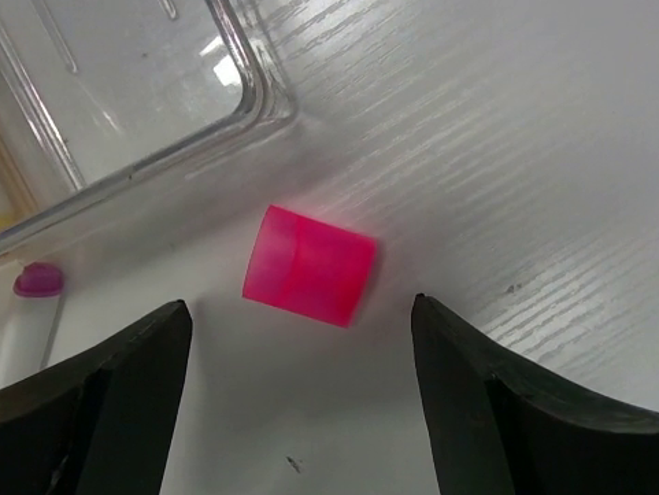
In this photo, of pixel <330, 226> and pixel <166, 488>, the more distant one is pixel <166, 488>.
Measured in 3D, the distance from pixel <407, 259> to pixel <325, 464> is 3 in.
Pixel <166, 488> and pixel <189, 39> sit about 5 in from each other.
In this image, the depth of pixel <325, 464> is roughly 7 in.
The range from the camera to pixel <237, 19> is 6 in.
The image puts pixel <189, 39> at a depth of 6 in.
